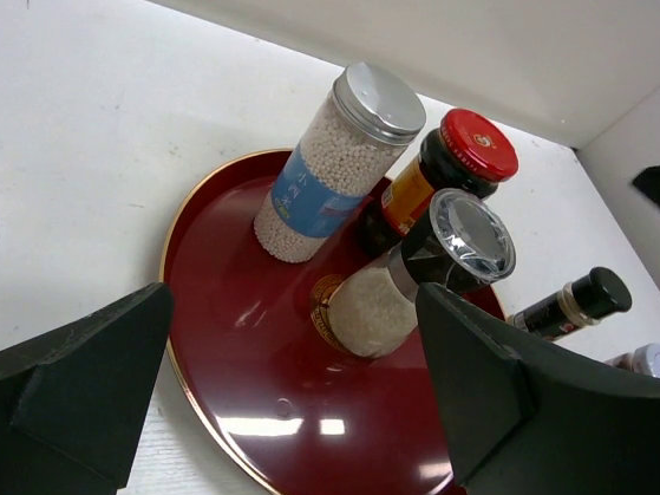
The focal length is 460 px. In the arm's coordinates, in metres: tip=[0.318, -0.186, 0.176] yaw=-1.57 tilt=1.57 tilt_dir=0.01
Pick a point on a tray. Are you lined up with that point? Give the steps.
Tray: pixel (332, 428)
Where the gripper would land, going straight down: (170, 434)
Gap right in the picture ≈ 0.104 m
Gap up in the picture ≈ 0.018 m
Picture right, in the arm's axes = (cos(yaw), sin(yaw)) = (cos(-1.57), sin(-1.57)) = (0.001, -1.000)
Picture up, in the arm's axes = (-sin(yaw), cos(yaw)) = (1.000, 0.001)
Move = gap right × picture right + gap up × picture up = 0.104 × (0.001, -1.000) + 0.018 × (1.000, 0.001) = (0.018, -0.104) m
New position = tip + move = (0.318, -0.186) + (0.018, -0.104) = (0.336, -0.290) m
Distance to move = √(0.018² + (-0.104)²) = 0.106 m
Lined up (within 0.02 m)? 0.106 ≥ 0.02, so no
